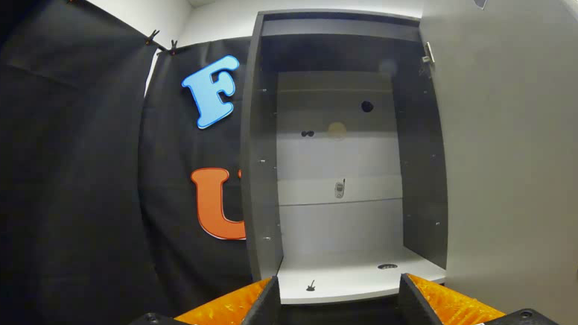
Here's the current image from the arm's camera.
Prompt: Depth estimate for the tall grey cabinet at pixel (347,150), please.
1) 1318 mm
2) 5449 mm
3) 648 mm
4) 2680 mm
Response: 3

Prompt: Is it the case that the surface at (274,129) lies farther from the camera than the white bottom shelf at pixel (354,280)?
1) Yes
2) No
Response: 1

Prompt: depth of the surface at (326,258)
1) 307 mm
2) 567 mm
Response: 2

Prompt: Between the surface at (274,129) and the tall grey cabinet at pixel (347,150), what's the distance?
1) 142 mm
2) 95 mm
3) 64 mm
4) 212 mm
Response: 4

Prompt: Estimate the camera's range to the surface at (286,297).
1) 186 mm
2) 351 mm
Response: 2

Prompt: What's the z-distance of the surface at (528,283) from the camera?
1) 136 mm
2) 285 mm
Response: 1

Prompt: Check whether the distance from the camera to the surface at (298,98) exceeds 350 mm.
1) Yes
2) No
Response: 1

